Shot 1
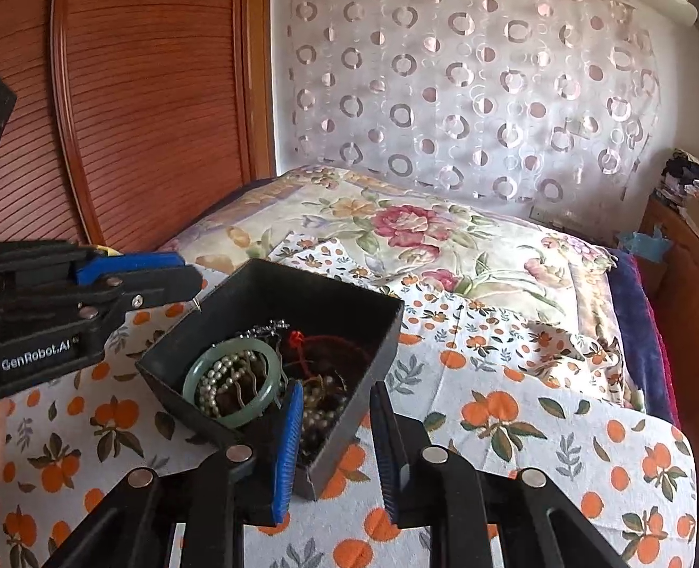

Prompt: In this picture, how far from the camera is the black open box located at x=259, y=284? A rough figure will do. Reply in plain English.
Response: It's 25 cm away.

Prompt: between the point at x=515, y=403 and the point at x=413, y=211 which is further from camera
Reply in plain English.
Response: The point at x=413, y=211 is further away.

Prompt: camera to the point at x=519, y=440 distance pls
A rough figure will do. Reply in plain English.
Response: That's 18 cm.

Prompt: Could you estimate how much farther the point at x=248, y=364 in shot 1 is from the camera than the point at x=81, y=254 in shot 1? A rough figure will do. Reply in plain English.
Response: 8 cm farther.

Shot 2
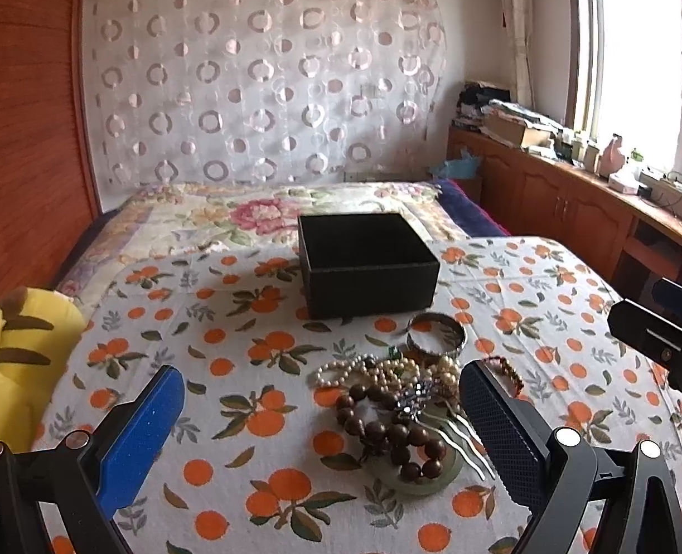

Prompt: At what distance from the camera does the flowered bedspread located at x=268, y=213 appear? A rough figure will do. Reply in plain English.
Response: Somewhere near 122 cm.

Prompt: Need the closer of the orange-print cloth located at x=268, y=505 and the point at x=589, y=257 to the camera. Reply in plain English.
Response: Looks like the orange-print cloth located at x=268, y=505.

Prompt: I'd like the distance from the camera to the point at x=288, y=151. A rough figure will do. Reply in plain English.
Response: The depth is 207 cm.

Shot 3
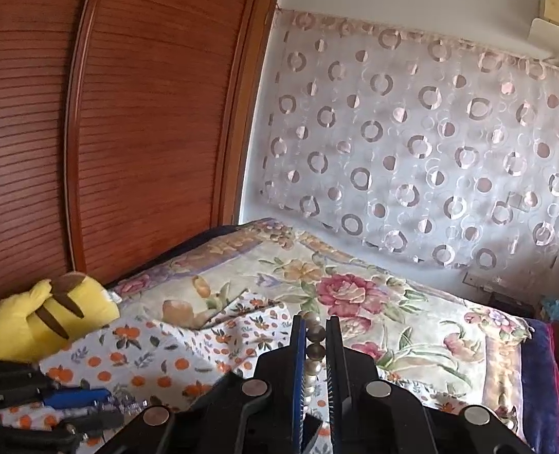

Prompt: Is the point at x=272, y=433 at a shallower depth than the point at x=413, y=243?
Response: Yep.

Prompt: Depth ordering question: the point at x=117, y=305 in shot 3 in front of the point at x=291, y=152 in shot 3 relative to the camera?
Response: Yep.

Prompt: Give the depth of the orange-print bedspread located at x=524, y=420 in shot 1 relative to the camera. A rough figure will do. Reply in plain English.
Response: Its depth is about 19 cm.

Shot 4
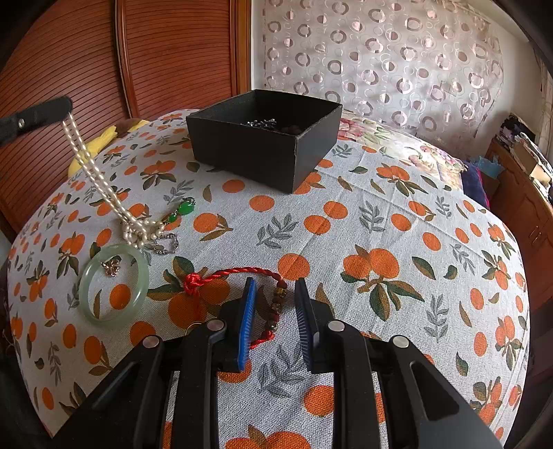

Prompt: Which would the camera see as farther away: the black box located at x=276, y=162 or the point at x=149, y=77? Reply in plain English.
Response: My answer is the point at x=149, y=77.

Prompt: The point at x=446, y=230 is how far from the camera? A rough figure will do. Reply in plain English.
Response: Its depth is about 16 cm.

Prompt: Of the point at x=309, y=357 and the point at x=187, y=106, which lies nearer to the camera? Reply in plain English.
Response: That's the point at x=309, y=357.

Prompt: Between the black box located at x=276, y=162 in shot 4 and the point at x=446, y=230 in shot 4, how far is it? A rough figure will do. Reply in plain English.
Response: They're about 18 cm apart.

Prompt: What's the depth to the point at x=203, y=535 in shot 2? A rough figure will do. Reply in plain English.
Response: It's 15 cm away.

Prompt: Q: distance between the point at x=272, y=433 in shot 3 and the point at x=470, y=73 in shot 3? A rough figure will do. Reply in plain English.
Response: Somewhere around 208 cm.

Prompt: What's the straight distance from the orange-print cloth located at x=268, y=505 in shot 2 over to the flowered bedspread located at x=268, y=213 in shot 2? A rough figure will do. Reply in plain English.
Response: Best guess: 113 cm.

